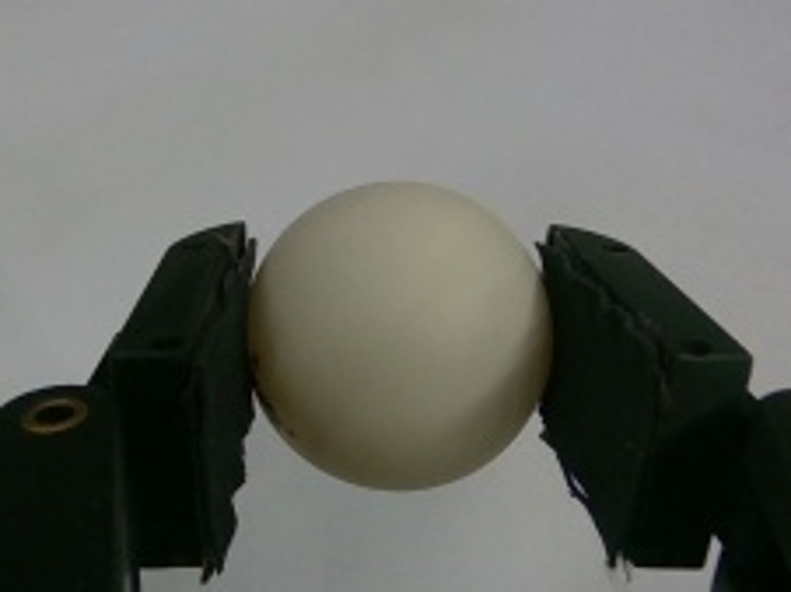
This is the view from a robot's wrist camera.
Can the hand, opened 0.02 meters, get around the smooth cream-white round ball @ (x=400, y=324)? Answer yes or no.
no

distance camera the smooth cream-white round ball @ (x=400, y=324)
8.3 centimeters

